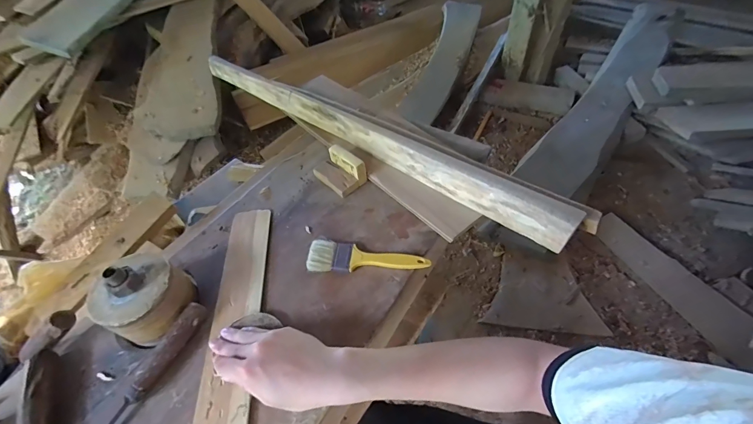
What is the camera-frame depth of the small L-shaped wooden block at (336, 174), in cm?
59.9
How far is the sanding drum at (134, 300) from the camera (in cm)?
45.1
